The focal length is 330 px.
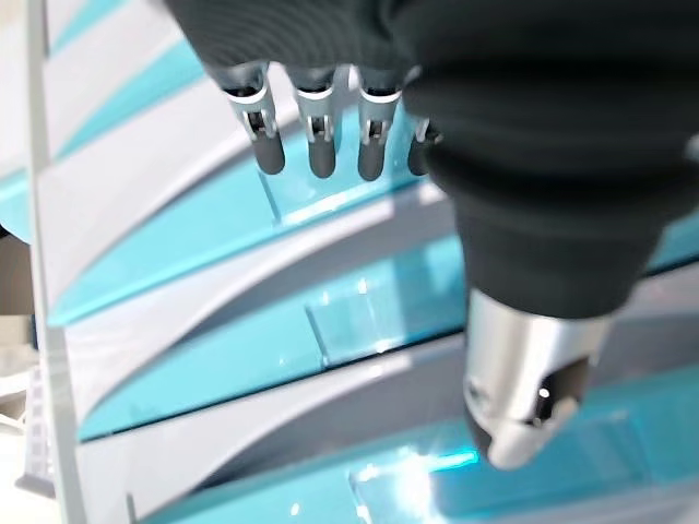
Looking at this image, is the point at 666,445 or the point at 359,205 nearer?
the point at 666,445

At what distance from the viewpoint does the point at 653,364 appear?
0.355 feet

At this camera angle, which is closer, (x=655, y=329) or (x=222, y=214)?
(x=655, y=329)

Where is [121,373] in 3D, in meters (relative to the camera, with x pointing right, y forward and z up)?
(-0.114, 0.175, -0.043)

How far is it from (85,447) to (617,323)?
24.7 cm

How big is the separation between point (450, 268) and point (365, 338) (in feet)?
0.143

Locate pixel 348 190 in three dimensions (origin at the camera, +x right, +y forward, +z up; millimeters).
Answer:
(2, 148, 43)

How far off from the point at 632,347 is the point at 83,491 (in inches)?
9.93

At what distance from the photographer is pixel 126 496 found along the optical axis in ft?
0.539

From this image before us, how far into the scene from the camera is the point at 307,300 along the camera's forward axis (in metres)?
0.145

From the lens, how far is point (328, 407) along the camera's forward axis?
0.136m

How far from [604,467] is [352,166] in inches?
5.47

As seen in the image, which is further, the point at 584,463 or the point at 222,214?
the point at 222,214

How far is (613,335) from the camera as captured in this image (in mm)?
112

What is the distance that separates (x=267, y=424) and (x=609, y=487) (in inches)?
4.72

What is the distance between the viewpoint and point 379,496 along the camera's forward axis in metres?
0.119

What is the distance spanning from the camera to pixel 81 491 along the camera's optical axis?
0.177 metres

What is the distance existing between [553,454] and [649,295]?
60mm

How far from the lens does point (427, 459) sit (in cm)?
11.6

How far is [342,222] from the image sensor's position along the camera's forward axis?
0.146 m

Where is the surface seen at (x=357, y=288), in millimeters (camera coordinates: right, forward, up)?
(5, 139, 0)
